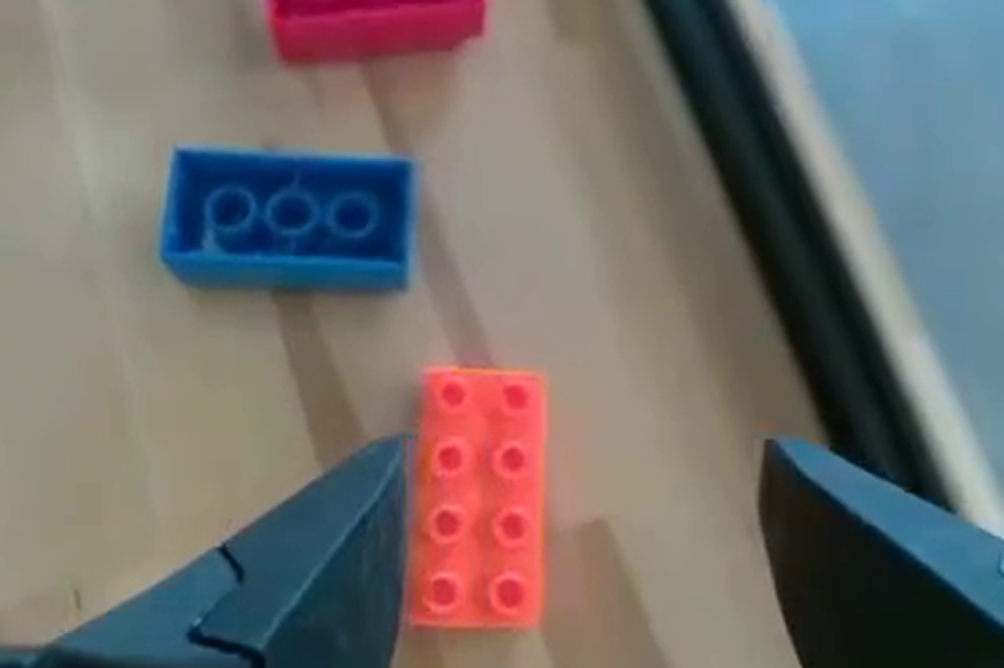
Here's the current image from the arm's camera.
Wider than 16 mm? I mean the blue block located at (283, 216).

Yes.

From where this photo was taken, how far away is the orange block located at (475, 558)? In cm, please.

Roughly 22 cm from the viewpoint.

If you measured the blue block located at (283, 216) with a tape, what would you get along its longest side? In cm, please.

Somewhere around 7 cm.

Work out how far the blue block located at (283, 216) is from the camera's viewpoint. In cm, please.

Around 24 cm.

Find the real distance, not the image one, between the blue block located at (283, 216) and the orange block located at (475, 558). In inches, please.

I'd say 4 in.

